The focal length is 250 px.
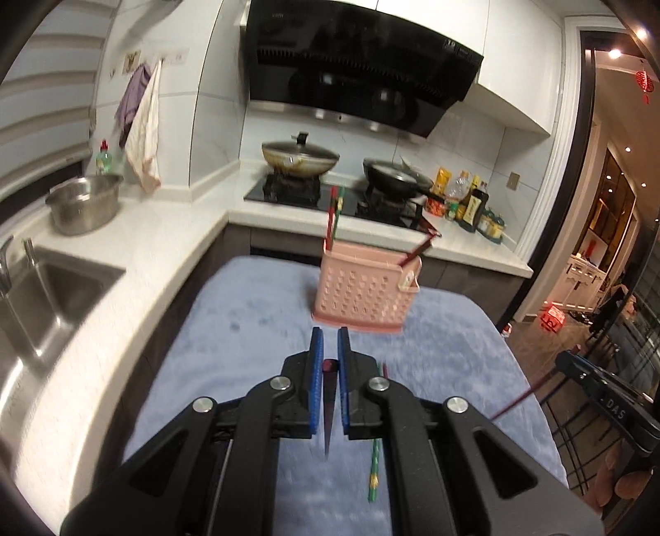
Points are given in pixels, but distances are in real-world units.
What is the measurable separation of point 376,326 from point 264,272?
0.293 m

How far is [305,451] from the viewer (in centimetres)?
26.5

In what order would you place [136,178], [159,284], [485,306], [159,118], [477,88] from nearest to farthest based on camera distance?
[159,284] < [159,118] < [136,178] < [477,88] < [485,306]

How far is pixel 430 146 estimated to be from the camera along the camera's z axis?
1.212 meters

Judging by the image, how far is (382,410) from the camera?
71 mm

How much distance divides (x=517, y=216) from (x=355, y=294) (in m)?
1.184

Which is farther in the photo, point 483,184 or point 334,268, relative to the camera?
point 483,184

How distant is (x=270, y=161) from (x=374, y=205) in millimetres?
470

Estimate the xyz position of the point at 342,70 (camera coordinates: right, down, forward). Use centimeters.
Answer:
(5.3, -82.3, 82.3)

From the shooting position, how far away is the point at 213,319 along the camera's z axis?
0.432m

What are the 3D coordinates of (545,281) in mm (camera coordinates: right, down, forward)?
(2083, 130, 1789)

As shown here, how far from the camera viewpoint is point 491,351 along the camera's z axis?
0.484 metres

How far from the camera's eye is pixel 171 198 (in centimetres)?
69.8

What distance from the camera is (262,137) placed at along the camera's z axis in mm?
1154

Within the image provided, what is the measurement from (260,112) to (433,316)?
1.204 m

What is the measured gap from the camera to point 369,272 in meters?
0.433

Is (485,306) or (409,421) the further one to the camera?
(485,306)

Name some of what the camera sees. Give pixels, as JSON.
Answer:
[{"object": "red chopstick", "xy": [329, 417]}]
